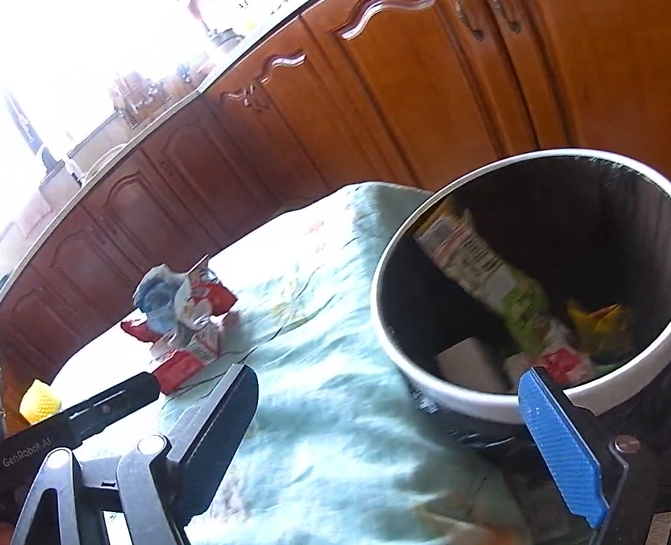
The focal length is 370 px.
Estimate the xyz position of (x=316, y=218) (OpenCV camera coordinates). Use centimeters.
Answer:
(-2.2, -6.0, 40.5)

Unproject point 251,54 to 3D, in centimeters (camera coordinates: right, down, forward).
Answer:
(-28.1, -66.4, 97.4)

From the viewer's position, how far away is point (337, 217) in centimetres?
37.5

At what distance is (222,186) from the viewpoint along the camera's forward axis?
61.34 inches

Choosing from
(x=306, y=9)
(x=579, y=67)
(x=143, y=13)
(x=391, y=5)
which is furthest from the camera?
(x=143, y=13)

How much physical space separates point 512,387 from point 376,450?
0.339 feet

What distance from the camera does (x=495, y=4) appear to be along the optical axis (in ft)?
1.389

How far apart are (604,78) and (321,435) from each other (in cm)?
61.1

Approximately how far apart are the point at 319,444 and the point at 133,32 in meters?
2.372

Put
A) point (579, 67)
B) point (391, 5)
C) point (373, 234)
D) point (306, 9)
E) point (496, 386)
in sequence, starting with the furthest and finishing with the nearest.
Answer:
point (306, 9), point (391, 5), point (579, 67), point (373, 234), point (496, 386)

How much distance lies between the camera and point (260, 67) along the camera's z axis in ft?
3.276

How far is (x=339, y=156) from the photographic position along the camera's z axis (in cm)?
109.0

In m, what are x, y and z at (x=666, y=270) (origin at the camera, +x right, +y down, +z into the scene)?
(0.204, 0.000, 0.161)

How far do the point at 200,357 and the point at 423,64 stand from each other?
2.123 ft

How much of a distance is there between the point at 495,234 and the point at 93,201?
155.7 centimetres

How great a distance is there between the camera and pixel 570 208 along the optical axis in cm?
23.7

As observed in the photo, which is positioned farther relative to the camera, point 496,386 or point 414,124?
point 414,124

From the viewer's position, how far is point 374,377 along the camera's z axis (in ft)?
0.667

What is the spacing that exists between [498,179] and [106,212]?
1.542 m

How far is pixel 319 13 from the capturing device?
0.684 metres

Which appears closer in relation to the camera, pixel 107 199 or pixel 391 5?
pixel 391 5

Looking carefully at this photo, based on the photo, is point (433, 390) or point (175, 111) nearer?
point (433, 390)

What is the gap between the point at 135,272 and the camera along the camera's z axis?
4.706 ft
